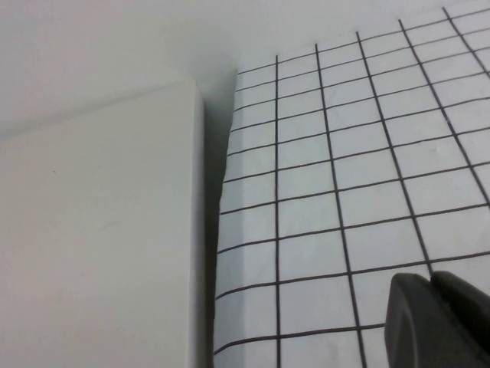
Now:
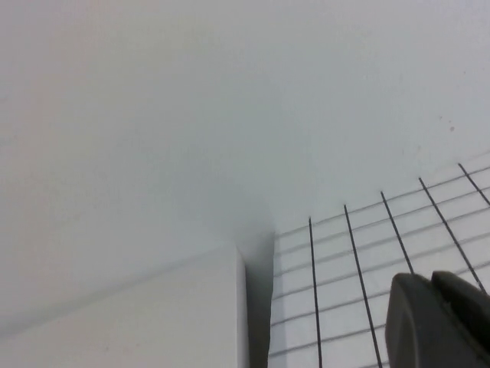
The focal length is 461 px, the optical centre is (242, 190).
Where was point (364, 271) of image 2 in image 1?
[328, 107]
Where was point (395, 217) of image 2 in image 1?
[368, 57]
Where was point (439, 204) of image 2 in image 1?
[416, 46]
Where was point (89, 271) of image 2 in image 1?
[29, 94]
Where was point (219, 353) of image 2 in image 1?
[172, 180]
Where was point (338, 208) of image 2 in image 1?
[308, 46]
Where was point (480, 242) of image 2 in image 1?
[453, 84]
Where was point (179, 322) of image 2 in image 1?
[130, 151]
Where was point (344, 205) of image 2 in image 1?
[316, 44]
